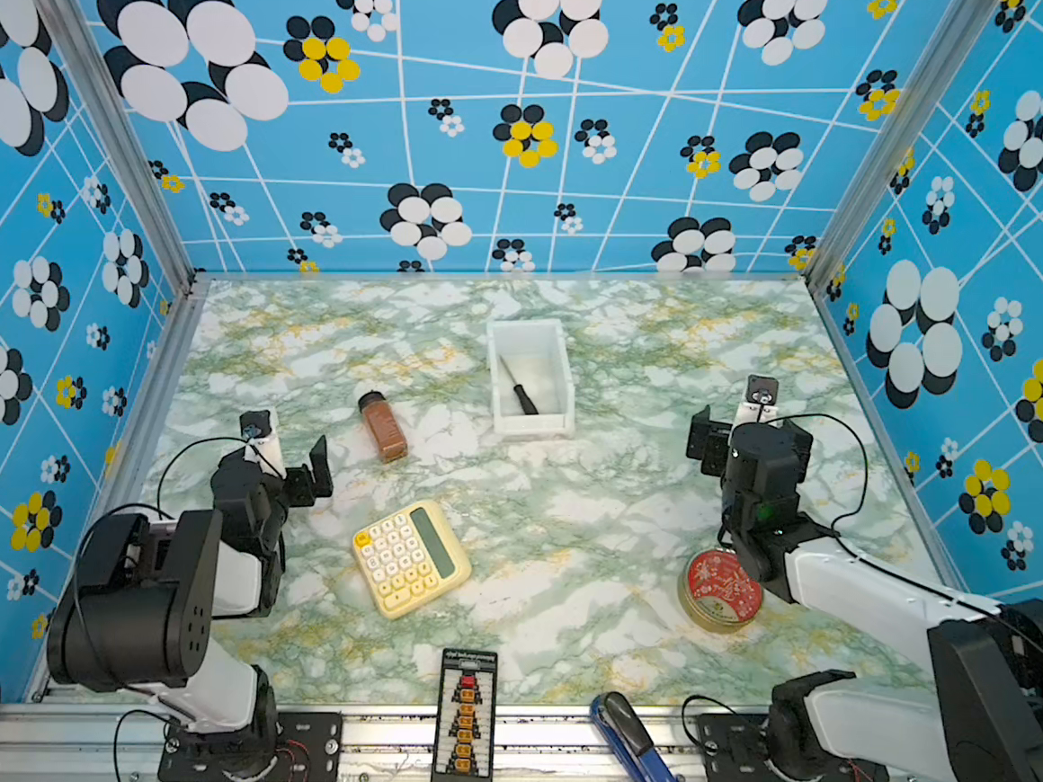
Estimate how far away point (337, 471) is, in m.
0.978
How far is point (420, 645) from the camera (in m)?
0.825
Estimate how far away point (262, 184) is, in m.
1.117
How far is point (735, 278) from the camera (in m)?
1.248
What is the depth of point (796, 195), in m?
1.124
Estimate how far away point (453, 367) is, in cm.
109.9
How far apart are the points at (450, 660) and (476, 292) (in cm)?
62.6
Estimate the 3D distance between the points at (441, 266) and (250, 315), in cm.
36.1
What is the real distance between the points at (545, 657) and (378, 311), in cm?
62.5
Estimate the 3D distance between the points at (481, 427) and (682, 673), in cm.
42.2
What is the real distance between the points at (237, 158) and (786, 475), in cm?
91.1
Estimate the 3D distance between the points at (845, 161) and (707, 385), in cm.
42.4
